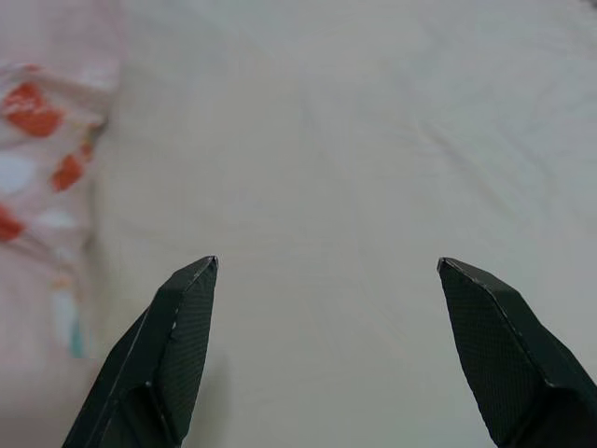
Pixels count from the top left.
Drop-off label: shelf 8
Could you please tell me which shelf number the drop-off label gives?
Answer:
Shelf 8
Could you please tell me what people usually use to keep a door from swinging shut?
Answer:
A doorstop
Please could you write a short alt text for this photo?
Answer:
Gripper fingers over pale, lightly creased fabric
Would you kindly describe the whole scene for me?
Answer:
Two dark gripper fingers reach in from the bottom of the view, over a pale, slightly creased surface that looks like cloth. Along the left side is a blurry pinkish material with orange-red and white patches. The lighting is fairly dim.
Which is the closer of the two, the surface at (38, 224) or the spot near (354, 168)?
Answer:
surface at (38, 224)
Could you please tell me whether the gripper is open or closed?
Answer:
Open
If I'm looking through this camera, how far away is the surface at (317, 97), in metres? Leave out the unit.
Answer:
0.438
